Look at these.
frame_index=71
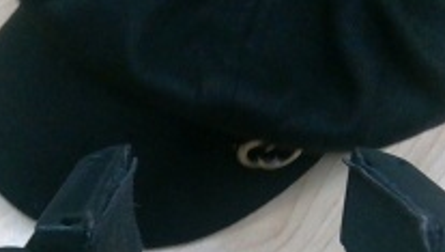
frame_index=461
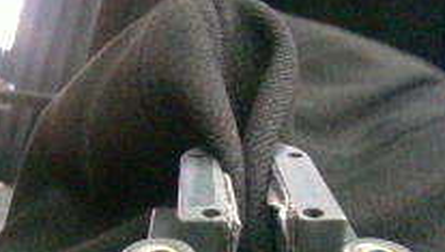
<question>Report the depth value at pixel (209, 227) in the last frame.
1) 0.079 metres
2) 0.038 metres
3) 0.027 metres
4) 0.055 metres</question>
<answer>1</answer>
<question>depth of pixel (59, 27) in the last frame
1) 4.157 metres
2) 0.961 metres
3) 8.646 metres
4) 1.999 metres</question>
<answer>4</answer>
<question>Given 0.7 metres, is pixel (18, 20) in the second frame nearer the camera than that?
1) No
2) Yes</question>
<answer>1</answer>
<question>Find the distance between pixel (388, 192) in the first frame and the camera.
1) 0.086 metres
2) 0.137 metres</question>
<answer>1</answer>
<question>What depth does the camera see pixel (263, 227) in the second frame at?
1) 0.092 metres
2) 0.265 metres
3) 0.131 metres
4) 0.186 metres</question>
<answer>1</answer>
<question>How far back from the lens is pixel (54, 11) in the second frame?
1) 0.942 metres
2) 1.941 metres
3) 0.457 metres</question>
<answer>2</answer>
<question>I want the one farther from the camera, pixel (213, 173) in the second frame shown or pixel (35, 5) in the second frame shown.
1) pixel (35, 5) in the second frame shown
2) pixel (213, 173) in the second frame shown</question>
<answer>1</answer>
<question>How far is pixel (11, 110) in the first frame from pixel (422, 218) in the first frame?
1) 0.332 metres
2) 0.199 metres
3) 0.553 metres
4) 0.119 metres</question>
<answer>2</answer>
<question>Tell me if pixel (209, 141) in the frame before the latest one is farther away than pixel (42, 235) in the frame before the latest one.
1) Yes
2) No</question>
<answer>1</answer>
